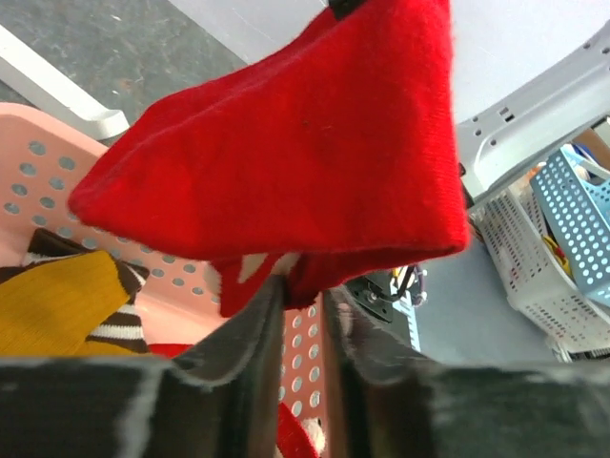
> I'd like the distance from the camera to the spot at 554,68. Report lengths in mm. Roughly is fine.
377 mm
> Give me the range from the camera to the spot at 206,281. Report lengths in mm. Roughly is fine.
275 mm
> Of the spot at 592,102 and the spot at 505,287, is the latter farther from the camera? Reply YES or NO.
YES
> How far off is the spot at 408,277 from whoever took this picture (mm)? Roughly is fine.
519 mm
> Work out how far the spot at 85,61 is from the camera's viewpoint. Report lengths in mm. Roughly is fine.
390 mm
